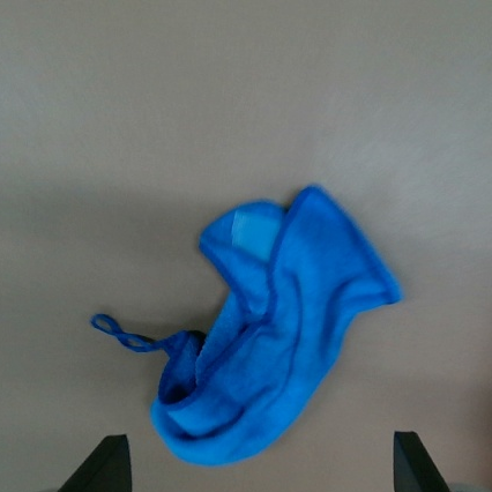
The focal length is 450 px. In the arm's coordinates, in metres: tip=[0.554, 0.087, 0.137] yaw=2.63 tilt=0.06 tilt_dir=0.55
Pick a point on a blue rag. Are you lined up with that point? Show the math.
Blue rag: at (300, 268)
Spot straight below the gripper: (277, 341)
Gap right in the picture ≈ 0.015 m
Gap up in the picture ≈ 0.046 m
Picture right, in the arm's axes = (cos(yaw), sin(yaw)) = (cos(2.63), sin(2.63)) = (-0.872, 0.490)
Picture up, in the arm's axes = (-sin(yaw), cos(yaw)) = (-0.490, -0.872)
Move = gap right × picture right + gap up × picture up = 0.015 × (-0.872, 0.490) + 0.046 × (-0.490, -0.872) = (-0.036, -0.033) m
New position = tip + move = (0.554, 0.087) + (-0.036, -0.033) = (0.518, 0.054) m
Length of the move = √((-0.036)² + (-0.033)²) = 0.049 m
Lined up (within 0.02 m)? 0.049 ≥ 0.02, so no
